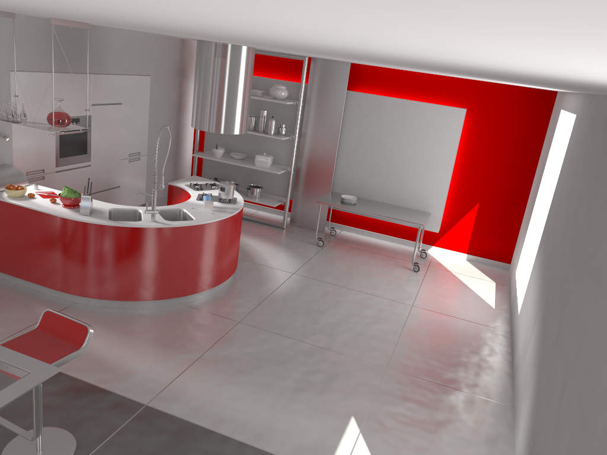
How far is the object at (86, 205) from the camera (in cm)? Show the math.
Endpoints: (87, 195), (85, 215)
Physical size ≈ 19.1 cm
Apparent size = √((87 - 85)² + (215 - 195)²) = 20 px
Focal length ≈ 530 px
Depth = focal length × physical size / apparent size = 530 × 19.1 / 20 = 506.1 cm
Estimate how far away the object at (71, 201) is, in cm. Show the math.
Endpoints: (59, 198), (80, 201)
Physical size ≈ 21.4 cm
Apparent size = √((80 - 59)² + (201 - 198)²) = 21 px
Depth = focal length × physical size / apparent size = 530 × 21.4 / 21 = 540.1 cm
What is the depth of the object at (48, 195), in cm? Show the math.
Endpoints: (38, 194), (57, 194)
Physical size ≈ 20.2 cm
Apparent size = 57 - 38 = 19 px
Depth = focal length × physical size / apparent size = 530 × 20.2 / 19 = 563.5 cm
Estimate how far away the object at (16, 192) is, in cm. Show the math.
Endpoints: (4, 191), (26, 191)
Physical size ≈ 22.0 cm
Apparent size = 26 - 4 = 22 px
Depth = focal length × physical size / apparent size = 530 × 22.0 / 22 = 530.0 cm
